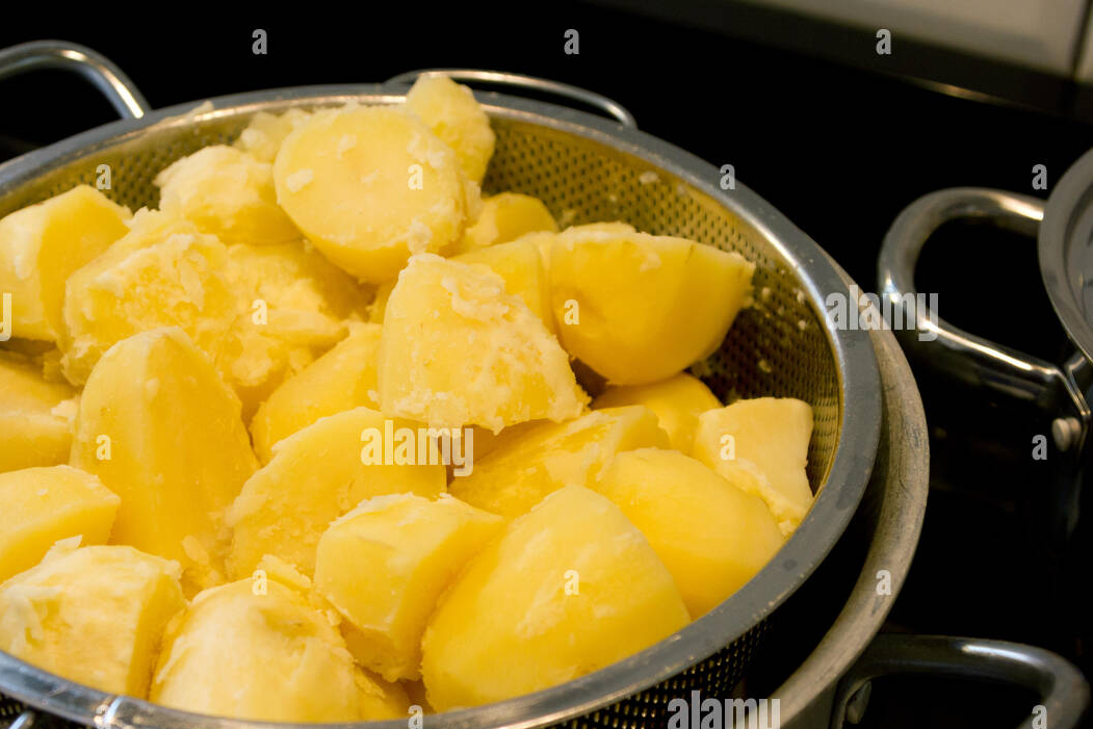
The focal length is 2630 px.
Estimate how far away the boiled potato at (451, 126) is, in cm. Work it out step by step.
Endpoints: (418, 77), (490, 159)
Physical size ≈ 2.8 cm
Apparent size = √((490 − 418)² + (159 − 77)²) = 109 px
Distance = focal length × physical size ÷ apparent size = 2630 × 2.8 ÷ 109 = 67.6 cm
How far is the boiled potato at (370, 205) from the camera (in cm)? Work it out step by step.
Endpoints: (275, 194), (466, 194)
Physical size ≈ 4.6 cm
Apparent size = 466 − 275 = 191 px
Distance = focal length × physical size ÷ apparent size = 2630 × 4.6 ÷ 191 = 63.3 cm
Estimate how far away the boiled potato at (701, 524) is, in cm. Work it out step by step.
Endpoints: (621, 452), (728, 597)
Physical size ≈ 3.9 cm
Apparent size = √((728 − 621)² + (597 − 452)²) = 180 px
Distance = focal length × physical size ÷ apparent size = 2630 × 3.9 ÷ 180 = 57.0 cm
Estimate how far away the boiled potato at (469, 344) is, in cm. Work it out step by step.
Endpoints: (378, 397), (587, 398)
Physical size ≈ 4.7 cm
Apparent size = √((587 − 378)² + (398 − 397)²) = 209 px
Distance = focal length × physical size ÷ apparent size = 2630 × 4.7 ÷ 209 = 59.1 cm
